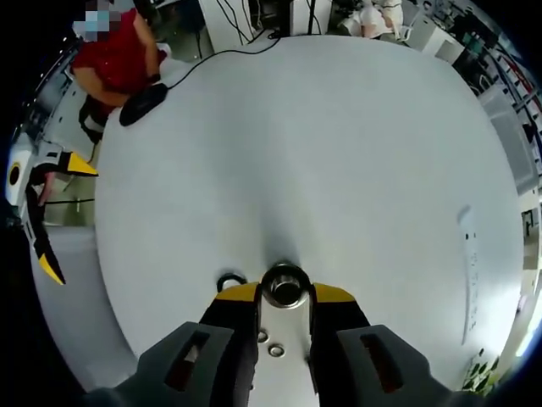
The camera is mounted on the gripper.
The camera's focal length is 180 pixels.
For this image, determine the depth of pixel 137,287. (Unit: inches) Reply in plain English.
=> Pixel 137,287 has a depth from the camera of 6.7 in.
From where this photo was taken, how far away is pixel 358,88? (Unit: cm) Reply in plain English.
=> From the viewpoint of this photo, pixel 358,88 is 21.4 cm away.
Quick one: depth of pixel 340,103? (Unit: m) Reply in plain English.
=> Looking through the camera, pixel 340,103 is about 0.208 m away.
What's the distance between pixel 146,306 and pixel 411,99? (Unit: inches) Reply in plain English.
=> The 3D distance between pixel 146,306 and pixel 411,99 comes to 21.0 in.
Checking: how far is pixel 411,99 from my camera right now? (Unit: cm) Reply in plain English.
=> In camera coordinates, pixel 411,99 has a depth of 21.2 cm.
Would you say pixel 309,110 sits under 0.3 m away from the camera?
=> Yes
